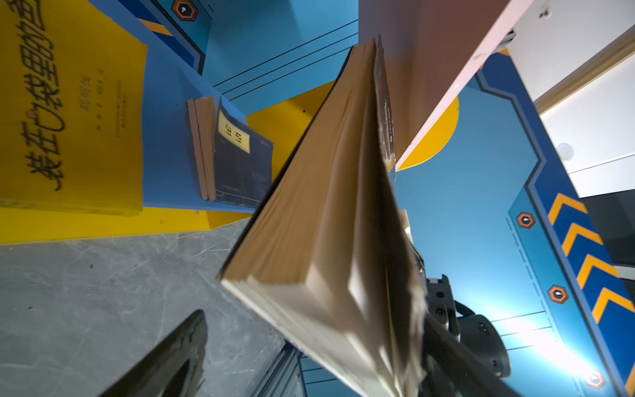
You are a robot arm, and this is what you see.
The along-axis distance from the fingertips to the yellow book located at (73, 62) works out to 11 cm.
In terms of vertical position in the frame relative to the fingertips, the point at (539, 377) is further down.
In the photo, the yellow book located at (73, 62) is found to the left of the gripper.
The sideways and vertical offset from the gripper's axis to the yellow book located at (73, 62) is 16 cm to the left and 10 cm up.
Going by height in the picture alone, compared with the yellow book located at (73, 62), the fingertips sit lower.
